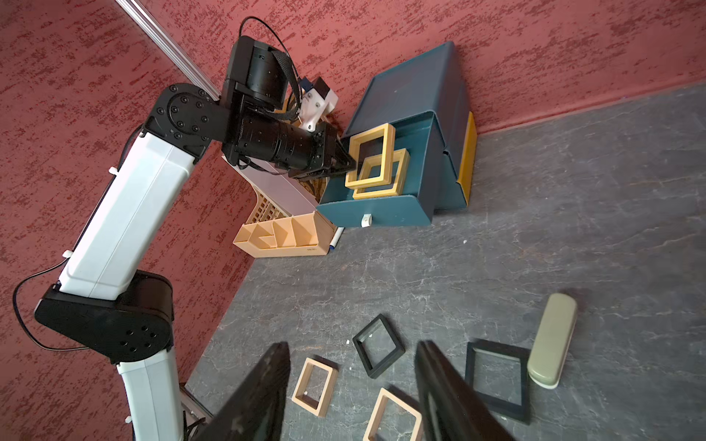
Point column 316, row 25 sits 0.559 meters from the camera.
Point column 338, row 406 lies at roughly 0.418 meters from the camera.
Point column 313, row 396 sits 0.451 meters from the camera.
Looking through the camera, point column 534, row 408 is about 0.295 meters away.
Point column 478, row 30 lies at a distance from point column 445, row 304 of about 0.484 meters.
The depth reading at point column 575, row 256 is 0.360 meters.
